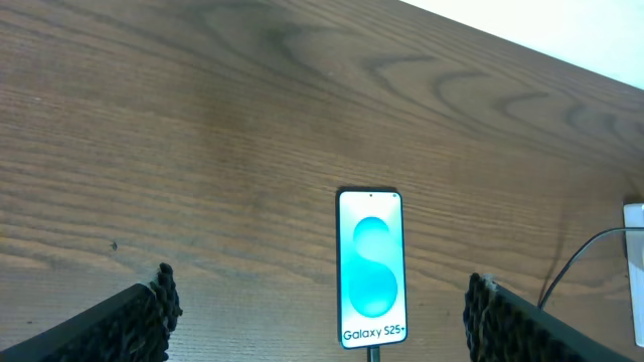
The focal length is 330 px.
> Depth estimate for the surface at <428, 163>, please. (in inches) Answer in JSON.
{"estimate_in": 15.3}
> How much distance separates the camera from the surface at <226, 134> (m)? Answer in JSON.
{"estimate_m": 0.316}
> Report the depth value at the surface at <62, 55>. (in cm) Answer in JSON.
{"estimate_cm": 27.9}
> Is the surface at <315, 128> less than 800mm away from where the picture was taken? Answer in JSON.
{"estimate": true}
